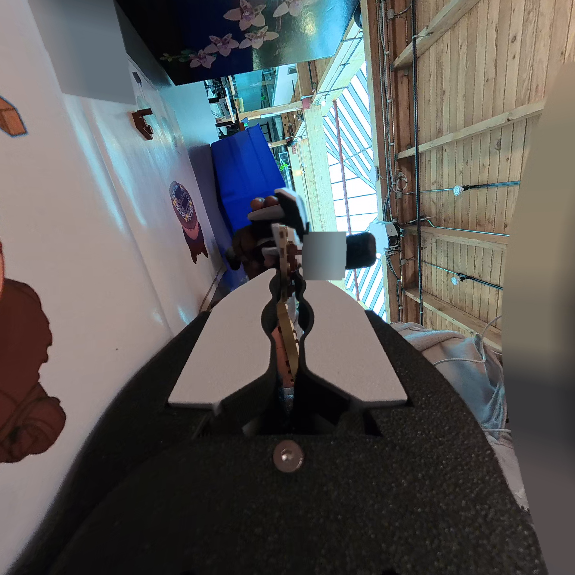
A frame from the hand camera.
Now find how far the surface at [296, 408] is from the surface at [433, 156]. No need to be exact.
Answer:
Somewhere around 4.6 meters.
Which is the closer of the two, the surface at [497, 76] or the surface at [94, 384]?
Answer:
The surface at [94, 384] is closest.
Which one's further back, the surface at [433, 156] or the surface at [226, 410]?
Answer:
My answer is the surface at [433, 156].
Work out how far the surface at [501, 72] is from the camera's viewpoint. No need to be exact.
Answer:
Close to 2.5 meters.
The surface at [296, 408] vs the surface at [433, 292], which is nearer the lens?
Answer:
The surface at [296, 408].
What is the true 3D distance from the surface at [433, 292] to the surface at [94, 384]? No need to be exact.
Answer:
I get 4.9 meters.
